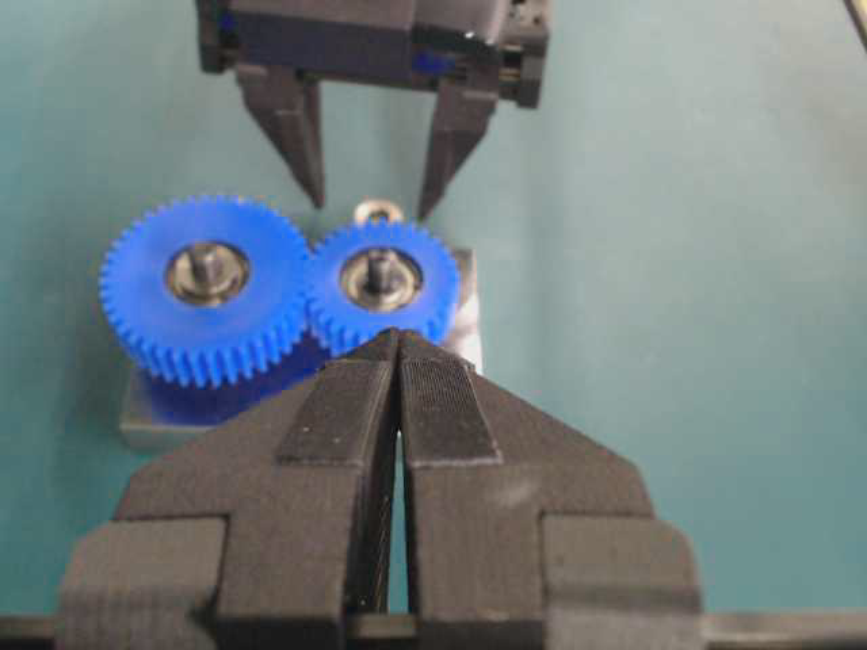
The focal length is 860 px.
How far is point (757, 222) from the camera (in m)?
0.413
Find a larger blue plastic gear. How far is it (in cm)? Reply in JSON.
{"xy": [184, 344], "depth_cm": 29.0}
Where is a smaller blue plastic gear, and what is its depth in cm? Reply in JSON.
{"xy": [342, 324], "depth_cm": 30.1}
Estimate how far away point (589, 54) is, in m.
0.481
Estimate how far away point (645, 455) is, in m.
0.339
